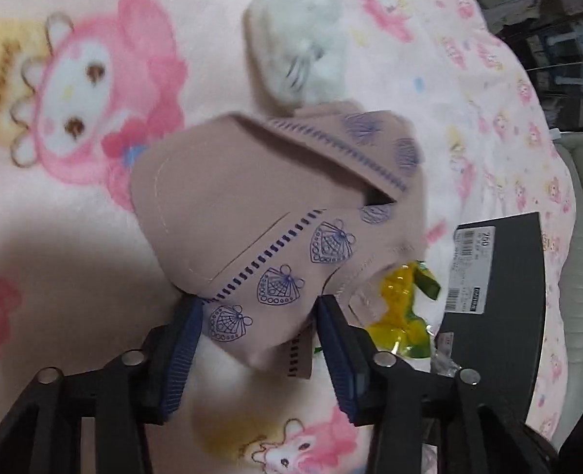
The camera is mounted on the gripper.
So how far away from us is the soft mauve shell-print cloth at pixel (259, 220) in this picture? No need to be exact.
about 110 mm
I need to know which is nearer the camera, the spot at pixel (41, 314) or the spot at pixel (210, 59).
the spot at pixel (41, 314)
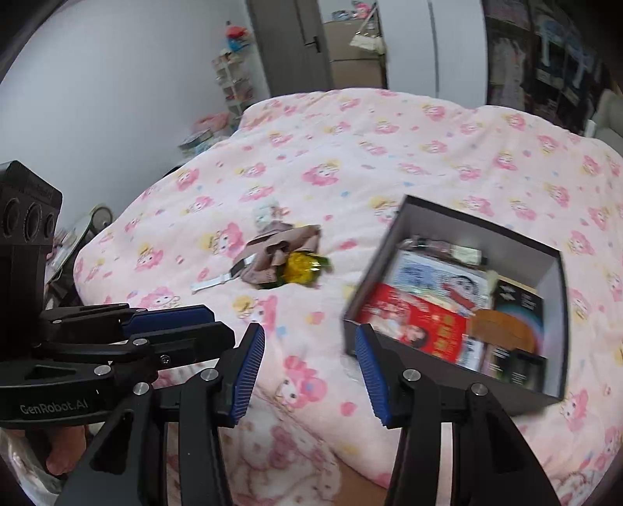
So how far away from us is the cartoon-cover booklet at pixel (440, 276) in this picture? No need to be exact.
about 316 mm
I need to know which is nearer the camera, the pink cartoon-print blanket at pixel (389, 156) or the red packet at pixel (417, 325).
the red packet
